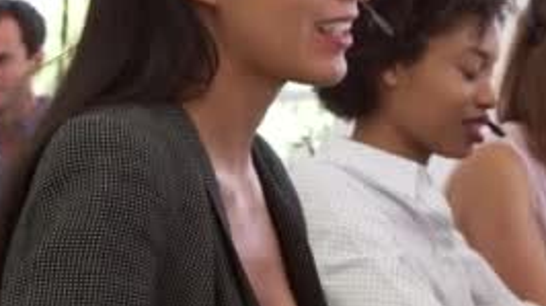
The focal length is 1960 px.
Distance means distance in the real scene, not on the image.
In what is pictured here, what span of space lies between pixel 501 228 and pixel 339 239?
37.3 inches

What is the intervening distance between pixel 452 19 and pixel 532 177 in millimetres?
812

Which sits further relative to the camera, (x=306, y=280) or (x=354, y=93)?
(x=354, y=93)

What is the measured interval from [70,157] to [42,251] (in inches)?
3.0

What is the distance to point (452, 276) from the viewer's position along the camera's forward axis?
7.95ft

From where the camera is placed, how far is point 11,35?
5511 mm

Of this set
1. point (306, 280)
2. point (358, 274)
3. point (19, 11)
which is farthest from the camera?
point (19, 11)

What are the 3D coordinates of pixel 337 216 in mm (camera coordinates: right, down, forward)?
(72, 71, 2190)

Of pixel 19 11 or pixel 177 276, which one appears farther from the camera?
pixel 19 11

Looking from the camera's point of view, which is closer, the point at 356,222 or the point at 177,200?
the point at 177,200

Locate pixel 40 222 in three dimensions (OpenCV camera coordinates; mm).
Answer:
(-162, 48, 1372)

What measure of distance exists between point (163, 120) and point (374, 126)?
1042 millimetres

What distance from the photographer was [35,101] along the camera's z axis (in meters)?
5.50

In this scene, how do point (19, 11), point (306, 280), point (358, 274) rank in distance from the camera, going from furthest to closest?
point (19, 11)
point (358, 274)
point (306, 280)

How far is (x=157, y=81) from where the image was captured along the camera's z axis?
1.52m

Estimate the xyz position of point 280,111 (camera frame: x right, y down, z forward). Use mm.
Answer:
(23, -130, 6182)

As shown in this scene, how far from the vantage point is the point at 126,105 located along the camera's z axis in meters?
1.48

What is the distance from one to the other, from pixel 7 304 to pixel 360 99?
3.95 feet

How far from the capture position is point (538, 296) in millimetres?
2995

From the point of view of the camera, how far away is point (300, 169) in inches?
89.3

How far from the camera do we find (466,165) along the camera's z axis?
3.15 meters

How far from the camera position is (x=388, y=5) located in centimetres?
249

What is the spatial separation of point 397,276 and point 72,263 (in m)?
0.88
